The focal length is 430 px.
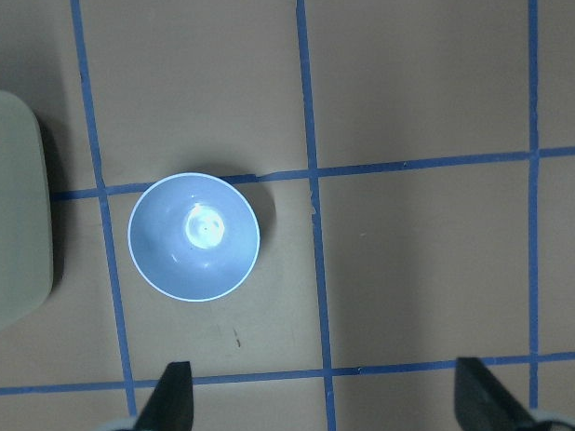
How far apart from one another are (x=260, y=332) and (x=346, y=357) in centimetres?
10.7

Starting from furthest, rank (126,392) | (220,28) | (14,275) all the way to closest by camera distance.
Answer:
(126,392) > (220,28) > (14,275)

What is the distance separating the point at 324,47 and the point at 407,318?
1.049 ft

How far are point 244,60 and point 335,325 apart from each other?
0.316 m

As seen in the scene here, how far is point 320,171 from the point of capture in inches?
18.95

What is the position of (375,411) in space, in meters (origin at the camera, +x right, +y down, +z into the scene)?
(0.106, 0.237, 0.522)

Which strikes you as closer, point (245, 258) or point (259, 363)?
point (245, 258)

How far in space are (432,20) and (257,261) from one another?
32.3cm

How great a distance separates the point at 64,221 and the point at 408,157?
0.398 m

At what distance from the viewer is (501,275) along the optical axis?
49.0 centimetres

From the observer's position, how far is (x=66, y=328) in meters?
0.518

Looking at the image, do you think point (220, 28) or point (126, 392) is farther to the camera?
point (126, 392)

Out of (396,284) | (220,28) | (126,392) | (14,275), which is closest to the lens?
(14,275)

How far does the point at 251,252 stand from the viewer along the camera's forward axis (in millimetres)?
457

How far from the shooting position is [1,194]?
406 millimetres

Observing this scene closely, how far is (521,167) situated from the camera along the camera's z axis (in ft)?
1.544

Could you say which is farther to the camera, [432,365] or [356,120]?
[432,365]

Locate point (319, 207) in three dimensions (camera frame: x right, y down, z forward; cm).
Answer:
(3.6, -0.9, 48.8)

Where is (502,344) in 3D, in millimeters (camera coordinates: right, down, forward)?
(251, 151, 503)

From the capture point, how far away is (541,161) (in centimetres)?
46.9

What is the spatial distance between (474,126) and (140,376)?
1.585 feet

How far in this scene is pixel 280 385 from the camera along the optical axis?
521 mm

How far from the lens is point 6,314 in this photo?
16.34 inches
